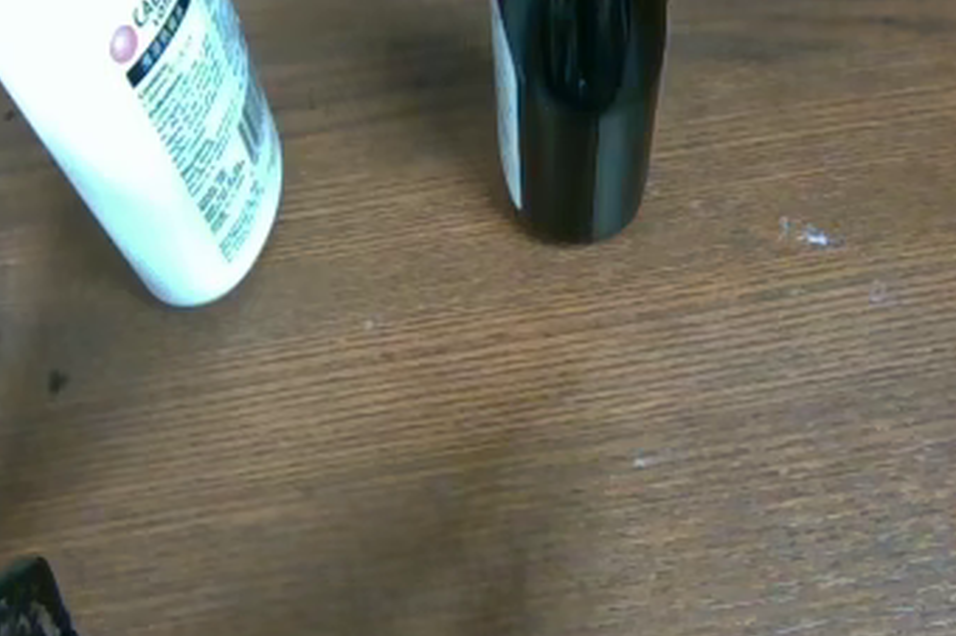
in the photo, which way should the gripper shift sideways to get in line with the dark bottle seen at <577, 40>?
right
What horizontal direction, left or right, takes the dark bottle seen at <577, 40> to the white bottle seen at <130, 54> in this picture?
left
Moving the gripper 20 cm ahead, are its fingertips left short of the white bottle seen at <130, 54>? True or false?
false
